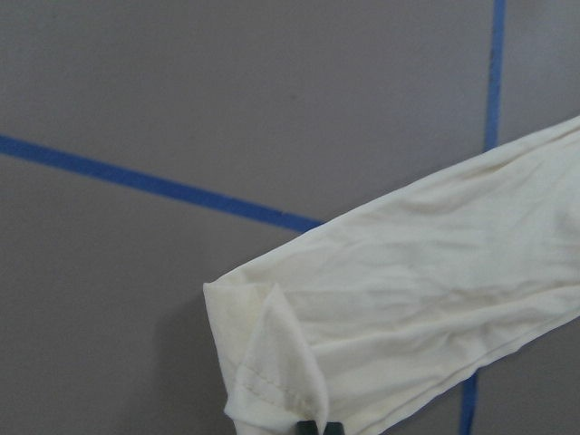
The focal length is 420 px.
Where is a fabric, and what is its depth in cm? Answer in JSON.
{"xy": [349, 325], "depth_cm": 23.6}
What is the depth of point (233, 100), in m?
0.262
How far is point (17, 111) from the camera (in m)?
0.232
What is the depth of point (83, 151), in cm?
23.4
